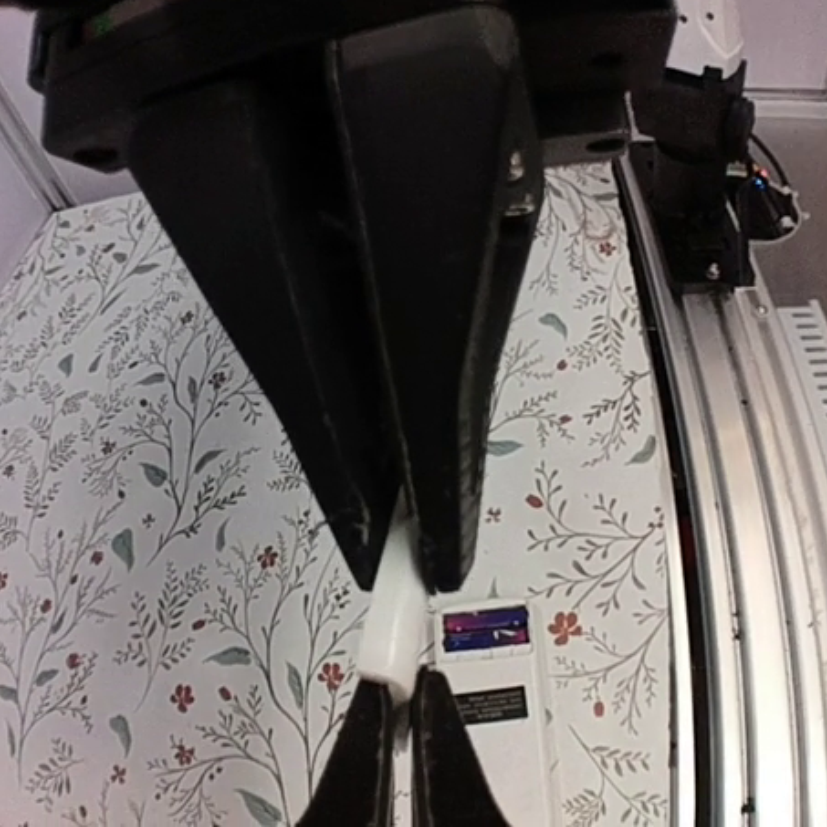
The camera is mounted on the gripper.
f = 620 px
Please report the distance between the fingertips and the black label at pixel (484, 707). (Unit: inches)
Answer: 8.7 inches
